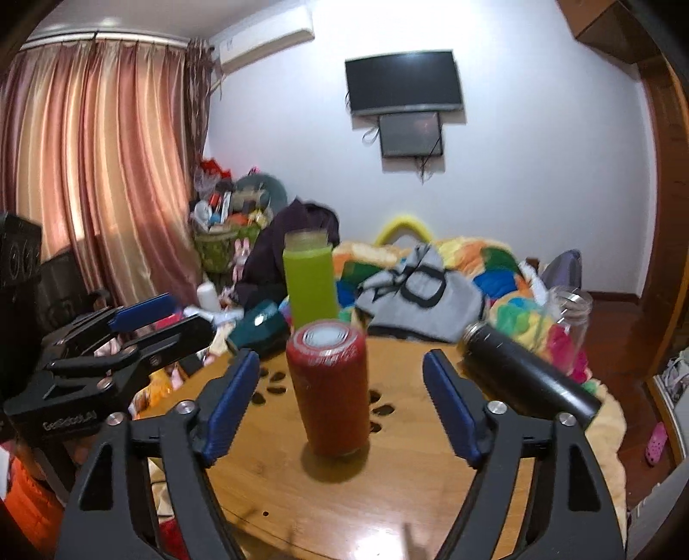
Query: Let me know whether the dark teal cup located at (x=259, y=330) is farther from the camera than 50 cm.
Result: no
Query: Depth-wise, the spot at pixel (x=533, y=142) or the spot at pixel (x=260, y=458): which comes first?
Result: the spot at pixel (x=260, y=458)
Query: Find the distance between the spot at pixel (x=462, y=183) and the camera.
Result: approx. 150.9 cm
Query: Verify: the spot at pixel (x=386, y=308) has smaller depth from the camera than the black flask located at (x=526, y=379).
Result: no
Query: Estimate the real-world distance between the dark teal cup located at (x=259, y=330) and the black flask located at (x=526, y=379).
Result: approx. 35.0 cm
